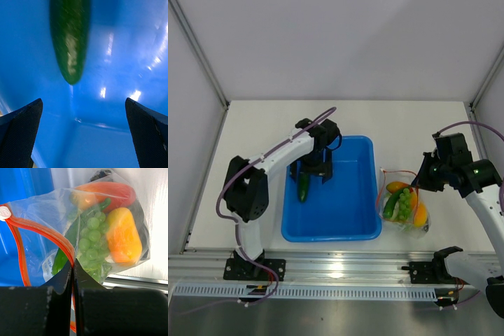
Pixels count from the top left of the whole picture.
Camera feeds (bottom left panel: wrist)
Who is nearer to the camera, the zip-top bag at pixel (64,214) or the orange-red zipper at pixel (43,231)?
orange-red zipper

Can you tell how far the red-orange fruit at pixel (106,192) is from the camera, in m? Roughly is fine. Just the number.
0.25

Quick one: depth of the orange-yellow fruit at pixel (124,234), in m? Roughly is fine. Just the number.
0.24

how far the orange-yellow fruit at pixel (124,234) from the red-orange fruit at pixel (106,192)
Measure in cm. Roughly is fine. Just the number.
8

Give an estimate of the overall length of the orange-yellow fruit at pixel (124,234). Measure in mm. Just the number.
102

